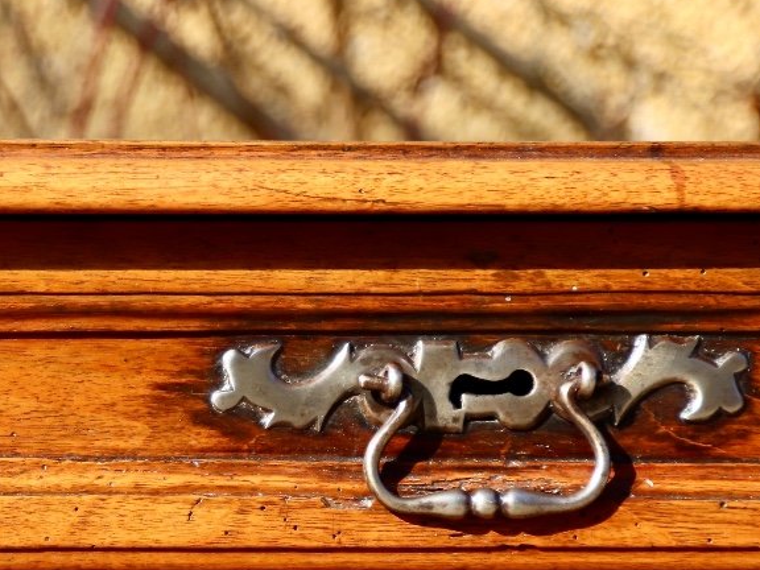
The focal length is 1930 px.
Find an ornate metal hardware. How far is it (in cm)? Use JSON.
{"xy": [480, 397], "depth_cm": 64.2}
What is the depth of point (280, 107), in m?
0.886
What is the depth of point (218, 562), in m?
0.650
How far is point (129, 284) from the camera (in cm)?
63.7
